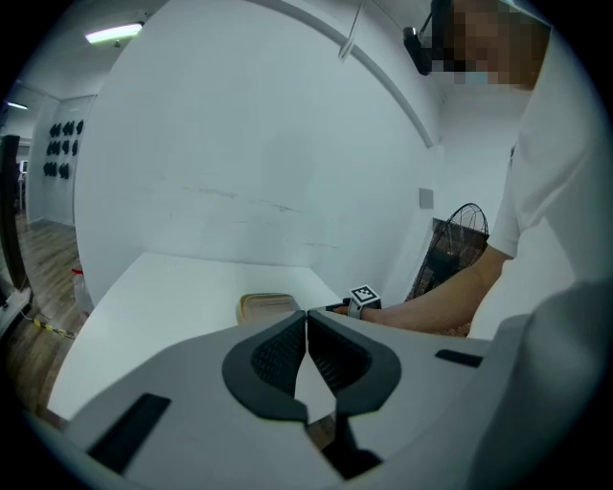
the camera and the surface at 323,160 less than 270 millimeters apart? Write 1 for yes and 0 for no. 0
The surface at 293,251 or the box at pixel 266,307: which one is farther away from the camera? the surface at 293,251
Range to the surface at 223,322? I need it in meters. 0.321 meters
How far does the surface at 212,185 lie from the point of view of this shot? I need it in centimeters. 48.0 centimeters
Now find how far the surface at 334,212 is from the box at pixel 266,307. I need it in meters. 0.608 meters
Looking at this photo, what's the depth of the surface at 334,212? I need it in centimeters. 79.1 centimeters
